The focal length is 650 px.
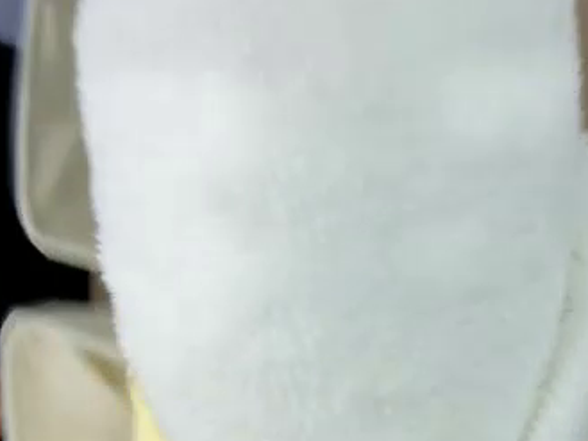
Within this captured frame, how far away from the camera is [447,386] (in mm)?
76

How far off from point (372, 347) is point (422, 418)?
0.011 metres

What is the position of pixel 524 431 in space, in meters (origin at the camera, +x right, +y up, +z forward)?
(0.030, -0.028, 0.079)

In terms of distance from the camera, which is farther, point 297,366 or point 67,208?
point 67,208

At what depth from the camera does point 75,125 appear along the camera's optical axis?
384 millimetres

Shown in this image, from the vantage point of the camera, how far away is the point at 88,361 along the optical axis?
0.415 meters

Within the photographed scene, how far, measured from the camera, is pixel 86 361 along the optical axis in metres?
0.413

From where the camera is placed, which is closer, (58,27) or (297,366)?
(297,366)

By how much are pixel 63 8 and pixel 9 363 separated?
0.211 m

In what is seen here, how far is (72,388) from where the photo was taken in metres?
0.406

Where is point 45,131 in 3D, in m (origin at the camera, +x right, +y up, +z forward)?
(-0.147, 0.055, 0.365)

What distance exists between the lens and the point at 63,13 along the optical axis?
36.4cm

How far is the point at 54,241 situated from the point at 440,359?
32.0 centimetres

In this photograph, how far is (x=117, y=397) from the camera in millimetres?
434

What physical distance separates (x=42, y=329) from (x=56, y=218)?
0.067 m

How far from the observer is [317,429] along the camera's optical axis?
3.01 inches
